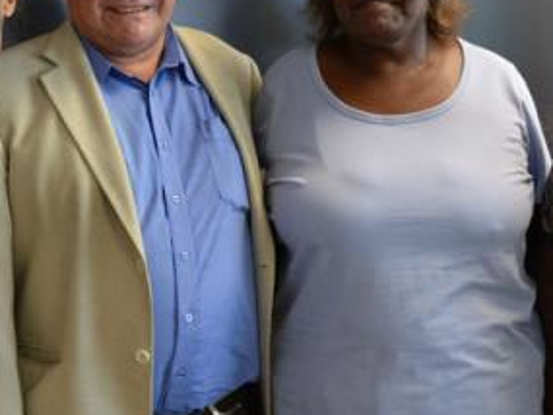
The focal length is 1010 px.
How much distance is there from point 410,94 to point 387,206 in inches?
9.5

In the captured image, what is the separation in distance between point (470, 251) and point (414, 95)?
0.30m

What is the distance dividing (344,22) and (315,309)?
0.54m

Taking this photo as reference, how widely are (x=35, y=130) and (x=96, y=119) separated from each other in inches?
4.0

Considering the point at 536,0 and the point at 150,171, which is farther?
the point at 536,0

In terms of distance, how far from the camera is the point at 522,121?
75.5 inches

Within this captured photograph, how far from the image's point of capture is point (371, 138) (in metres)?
1.80

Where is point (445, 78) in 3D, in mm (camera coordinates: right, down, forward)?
(312, -240, 1881)

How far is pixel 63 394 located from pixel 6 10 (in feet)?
2.97

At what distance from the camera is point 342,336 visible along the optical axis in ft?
5.83

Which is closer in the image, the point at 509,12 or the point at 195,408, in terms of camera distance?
the point at 195,408

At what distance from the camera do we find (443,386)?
5.85 feet

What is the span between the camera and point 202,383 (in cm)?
173

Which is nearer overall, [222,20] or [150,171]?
[150,171]

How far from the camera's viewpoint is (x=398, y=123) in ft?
5.93

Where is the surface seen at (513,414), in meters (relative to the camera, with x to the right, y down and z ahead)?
(0.43, 0.37, 1.85)

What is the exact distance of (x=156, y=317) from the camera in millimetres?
1673

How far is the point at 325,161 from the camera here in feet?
5.89

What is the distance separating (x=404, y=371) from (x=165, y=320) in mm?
426

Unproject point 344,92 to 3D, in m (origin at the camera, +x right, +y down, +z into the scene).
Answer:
(0.13, -0.21, 1.87)

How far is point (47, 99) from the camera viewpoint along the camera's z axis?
65.9 inches
